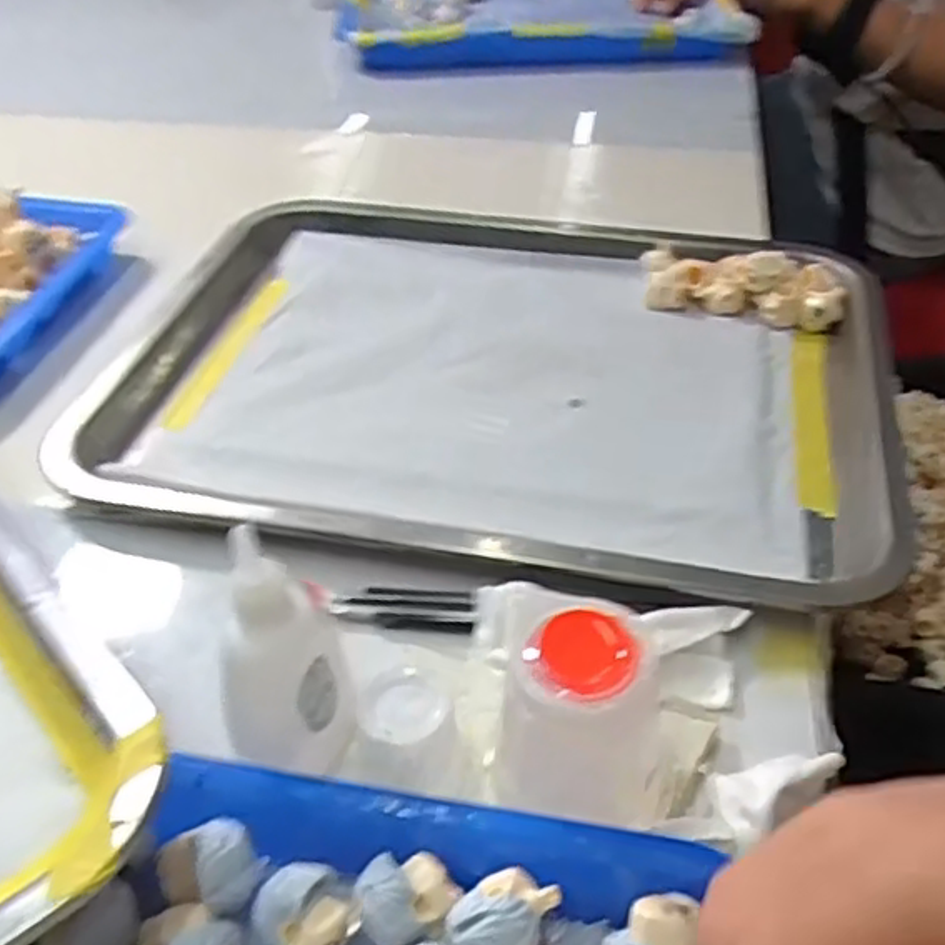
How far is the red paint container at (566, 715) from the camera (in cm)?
27.1
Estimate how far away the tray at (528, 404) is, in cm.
45.3
